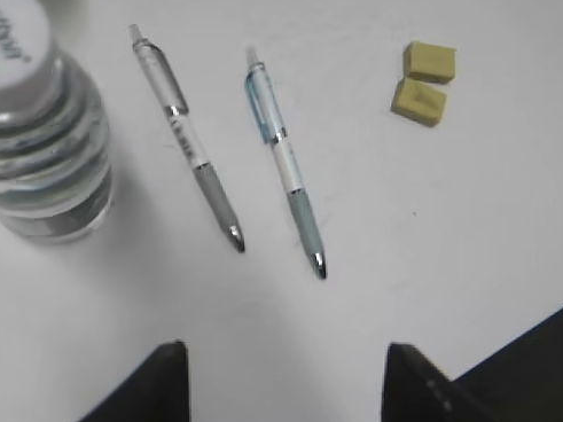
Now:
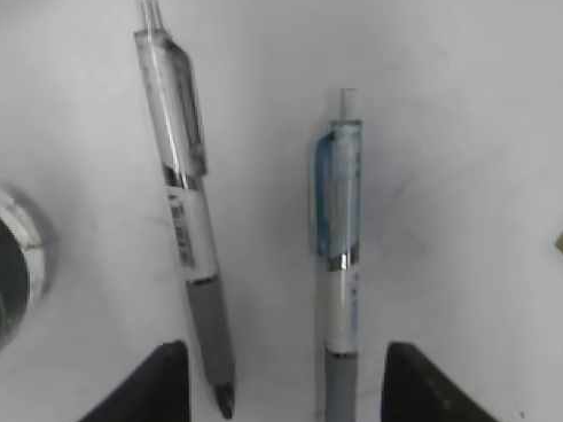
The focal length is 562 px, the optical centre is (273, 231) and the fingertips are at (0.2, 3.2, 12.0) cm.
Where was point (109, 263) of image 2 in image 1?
[145, 175]
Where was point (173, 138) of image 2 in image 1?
[165, 88]
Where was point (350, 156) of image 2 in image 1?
[263, 79]
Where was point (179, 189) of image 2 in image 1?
[176, 116]
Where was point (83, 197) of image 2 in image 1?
[122, 139]
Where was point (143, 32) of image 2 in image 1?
[137, 42]
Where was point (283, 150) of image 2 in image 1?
[228, 94]
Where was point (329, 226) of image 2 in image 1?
[265, 122]
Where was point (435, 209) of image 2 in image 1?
[317, 104]
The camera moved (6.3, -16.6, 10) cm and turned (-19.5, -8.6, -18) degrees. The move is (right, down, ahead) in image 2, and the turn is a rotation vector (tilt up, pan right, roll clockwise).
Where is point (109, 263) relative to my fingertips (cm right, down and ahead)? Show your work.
Match in image 1: (145, 175)
Lens distortion: small
Corrected for the turn = (145, 175) rotated by (19.5, 8.6, 18) degrees = (279, -55)
Parallax in y = -55 - 263 = -318 px
Pixels from centre = -55 - 231 = -286 px
Depth = (focal length * move down - pixels from centre * move ahead) / parallax = (562 * (-16.6) - (-286) * 10) / (-318) = (-9329.2 - (-2860)) / (-318) = -6469.2 / (-318) = 20.3 cm
Right of the camera = (x - centre x) * depth / focal length = (109 - 273) * 20.3 / 562 = -5.9 cm
Down from the camera = (y - centre y) * depth / focal length = (263 - 231) * 20.3 / 562 = 1.2 cm
From the fingertips = (right, down, depth) - fingertips = (-5.9, 1.2, 20.3) - (0.2, 3.2, 12.0) = (-6.1, -2.0, 8.3) cm
Would closing now pinch that exact spot? no
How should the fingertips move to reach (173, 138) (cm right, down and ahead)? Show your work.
Match in image 1: (165, 88)
Lens distortion: small
Corrected for the turn = (165, 88) rotated by (19.5, 8.6, 18) degrees = (329, -157)
Parallax in y = -157 - 138 = -295 px
Pixels from centre = -157 - 231 = -388 px
Depth = (focal length * move down - pixels from centre * move ahead) / parallax = (562 * (-16.6) - (-388) * 10) / (-295) = (-9329.2 - (-3880)) / (-295) = -5449.2 / (-295) = 18.5 cm
Right of the camera = (x - centre x) * depth / focal length = (173 - 273) * 18.5 / 562 = -3.3 cm
Down from the camera = (y - centre y) * depth / focal length = (138 - 231) * 18.5 / 562 = -3.1 cm
From the fingertips = (right, down, depth) - fingertips = (-3.3, -3.1, 18.5) - (0.2, 3.2, 12.0) = (-3.5, -6.3, 6.5) cm
Would closing now pinch that exact spot? no
